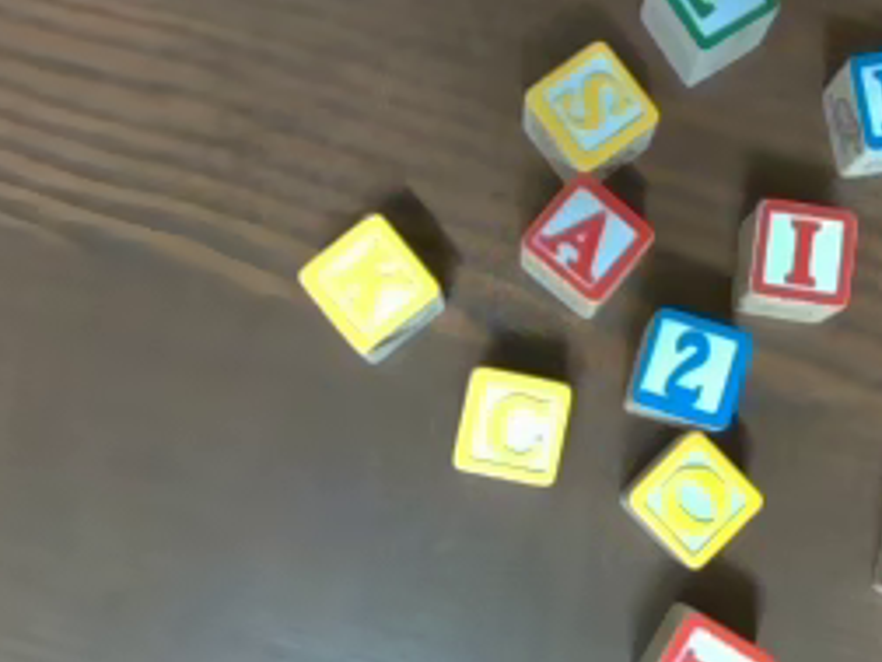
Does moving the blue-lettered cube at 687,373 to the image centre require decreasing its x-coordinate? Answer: yes
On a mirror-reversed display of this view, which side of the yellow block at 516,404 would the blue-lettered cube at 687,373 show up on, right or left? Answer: left
